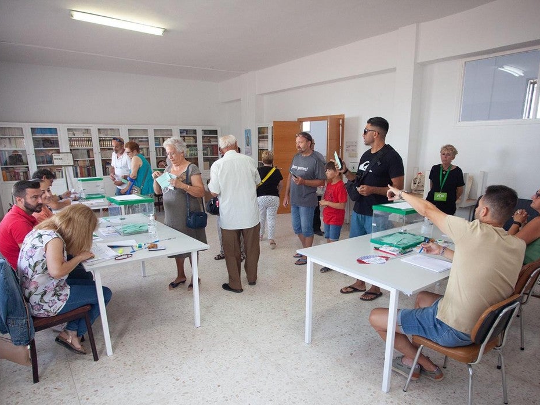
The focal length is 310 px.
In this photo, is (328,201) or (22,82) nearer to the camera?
(328,201)

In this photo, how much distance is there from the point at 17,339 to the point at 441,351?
252cm

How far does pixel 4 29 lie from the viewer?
4.73 m

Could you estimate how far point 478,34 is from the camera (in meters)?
3.71

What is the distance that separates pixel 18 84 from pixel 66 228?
22.1 ft

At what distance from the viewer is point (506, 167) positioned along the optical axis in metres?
3.87

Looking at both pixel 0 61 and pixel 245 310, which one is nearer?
pixel 245 310

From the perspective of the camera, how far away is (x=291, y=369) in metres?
2.18

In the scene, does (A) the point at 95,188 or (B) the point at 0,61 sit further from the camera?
(B) the point at 0,61

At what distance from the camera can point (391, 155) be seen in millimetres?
2903

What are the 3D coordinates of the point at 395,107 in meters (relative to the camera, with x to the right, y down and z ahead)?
(1.95, -1.47, 4.73)

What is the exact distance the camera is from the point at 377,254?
2.28m

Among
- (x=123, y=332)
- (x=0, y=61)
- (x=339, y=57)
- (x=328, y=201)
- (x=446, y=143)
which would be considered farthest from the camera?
(x=0, y=61)

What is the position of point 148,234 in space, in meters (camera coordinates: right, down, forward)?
(-1.09, 0.29, 2.87)

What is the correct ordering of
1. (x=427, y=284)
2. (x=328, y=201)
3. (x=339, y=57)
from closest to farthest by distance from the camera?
(x=427, y=284) < (x=328, y=201) < (x=339, y=57)

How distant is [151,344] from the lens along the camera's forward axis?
98.6 inches

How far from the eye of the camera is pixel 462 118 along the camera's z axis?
4264mm

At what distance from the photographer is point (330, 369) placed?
7.09 feet

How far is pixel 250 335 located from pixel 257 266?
1.14 metres

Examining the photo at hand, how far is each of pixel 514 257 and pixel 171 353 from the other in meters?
2.32

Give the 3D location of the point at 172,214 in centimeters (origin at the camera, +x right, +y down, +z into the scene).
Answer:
(-97, 12, 320)

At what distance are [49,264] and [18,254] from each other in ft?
1.81

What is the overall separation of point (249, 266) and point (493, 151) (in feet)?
11.5
